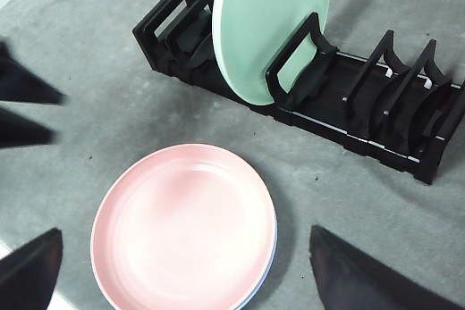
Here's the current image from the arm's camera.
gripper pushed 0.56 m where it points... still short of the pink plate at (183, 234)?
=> no
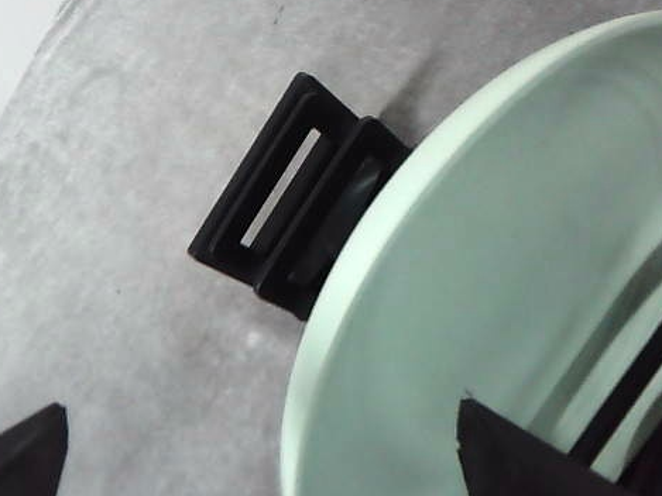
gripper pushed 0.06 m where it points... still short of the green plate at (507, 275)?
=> yes
